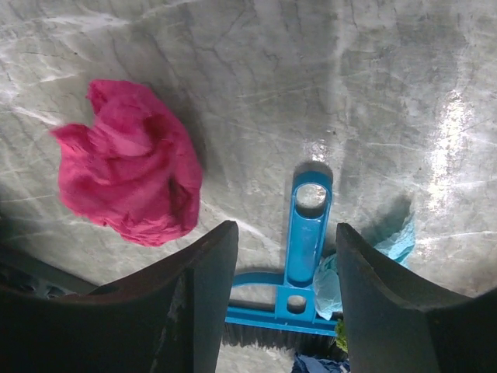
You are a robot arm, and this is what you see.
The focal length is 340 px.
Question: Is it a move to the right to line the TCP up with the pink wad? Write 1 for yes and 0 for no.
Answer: 0

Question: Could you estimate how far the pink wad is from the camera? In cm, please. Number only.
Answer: 12

